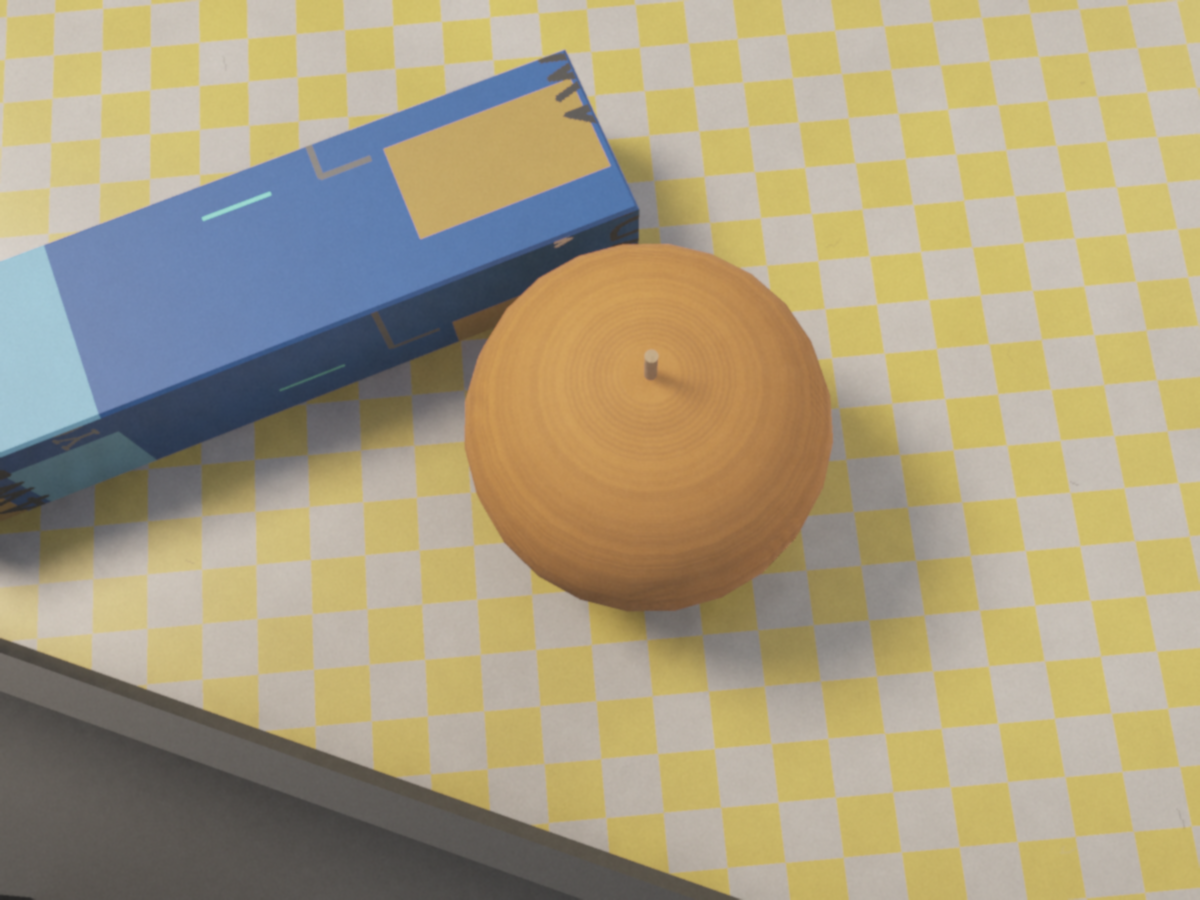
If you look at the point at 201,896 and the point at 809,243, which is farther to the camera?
the point at 809,243

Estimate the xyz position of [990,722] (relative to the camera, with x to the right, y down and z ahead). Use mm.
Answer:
(89, 62, 297)

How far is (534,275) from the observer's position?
304mm

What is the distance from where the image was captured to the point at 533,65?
11.91 inches

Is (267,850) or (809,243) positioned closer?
(267,850)

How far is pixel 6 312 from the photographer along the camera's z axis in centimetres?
28.9

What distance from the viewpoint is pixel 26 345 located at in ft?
0.941

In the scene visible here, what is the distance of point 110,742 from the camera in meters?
0.297

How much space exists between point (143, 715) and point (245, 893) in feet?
0.261

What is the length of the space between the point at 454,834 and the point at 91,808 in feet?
0.380

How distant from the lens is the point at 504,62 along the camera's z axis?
0.344 metres

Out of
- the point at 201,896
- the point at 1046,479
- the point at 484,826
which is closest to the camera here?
the point at 484,826

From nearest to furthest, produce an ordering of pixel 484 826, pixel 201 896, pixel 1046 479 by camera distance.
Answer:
pixel 484 826 < pixel 201 896 < pixel 1046 479

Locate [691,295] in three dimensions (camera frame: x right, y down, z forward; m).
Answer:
(0.018, -0.030, 0.253)

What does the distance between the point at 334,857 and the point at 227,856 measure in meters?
0.024

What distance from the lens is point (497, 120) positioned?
0.299m

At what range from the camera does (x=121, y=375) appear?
0.284 meters

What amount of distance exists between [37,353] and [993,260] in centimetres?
22.6

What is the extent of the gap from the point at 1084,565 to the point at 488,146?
6.64 inches

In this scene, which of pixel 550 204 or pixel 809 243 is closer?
pixel 550 204

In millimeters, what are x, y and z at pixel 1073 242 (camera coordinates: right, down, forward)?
(118, -52, 328)

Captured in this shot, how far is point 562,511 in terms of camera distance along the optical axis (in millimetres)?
250
